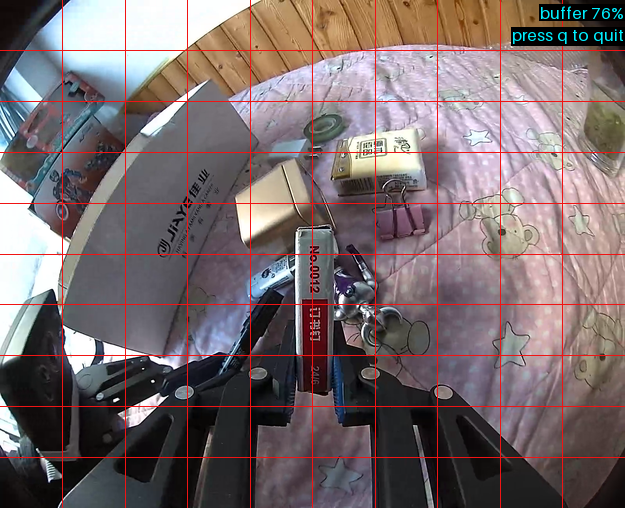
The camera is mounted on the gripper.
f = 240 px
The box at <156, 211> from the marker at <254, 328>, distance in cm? 14.7
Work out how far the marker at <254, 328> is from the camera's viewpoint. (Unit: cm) 15.7
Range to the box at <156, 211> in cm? 19.0
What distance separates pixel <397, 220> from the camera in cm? 15.7
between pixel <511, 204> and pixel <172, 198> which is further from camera pixel <172, 198>
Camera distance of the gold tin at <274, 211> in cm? 14.5
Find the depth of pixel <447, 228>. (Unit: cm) 14.7
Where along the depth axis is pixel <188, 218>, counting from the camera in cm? 22.6
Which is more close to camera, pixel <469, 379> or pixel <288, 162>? pixel <469, 379>
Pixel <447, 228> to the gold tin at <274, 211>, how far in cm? 11.8
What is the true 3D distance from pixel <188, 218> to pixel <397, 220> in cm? 20.2
